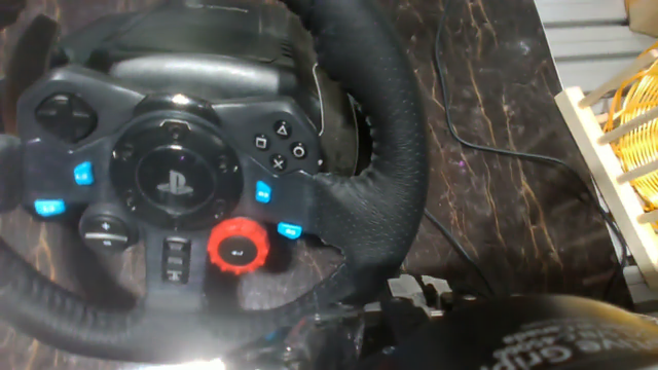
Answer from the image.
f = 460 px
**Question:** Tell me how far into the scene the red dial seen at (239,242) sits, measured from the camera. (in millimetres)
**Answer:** The camera is 269 millimetres from the red dial seen at (239,242).

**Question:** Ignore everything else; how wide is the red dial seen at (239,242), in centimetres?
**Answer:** The red dial seen at (239,242): about 3.5 centimetres.

